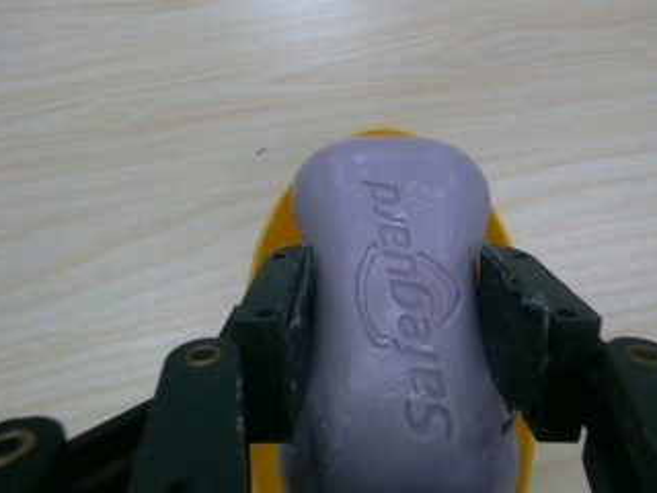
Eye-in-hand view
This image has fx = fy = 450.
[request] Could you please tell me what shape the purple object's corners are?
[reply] Smooth and rounded
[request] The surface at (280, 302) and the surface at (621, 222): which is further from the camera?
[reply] the surface at (621, 222)
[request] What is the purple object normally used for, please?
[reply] Washing hands and body
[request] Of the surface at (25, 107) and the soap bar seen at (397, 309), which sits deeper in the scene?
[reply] the surface at (25, 107)
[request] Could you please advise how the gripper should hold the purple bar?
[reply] Please grip it gently but securely by its narrower middle, as it could slip if it gets wet.
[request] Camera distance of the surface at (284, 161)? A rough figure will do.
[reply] 0.20 metres
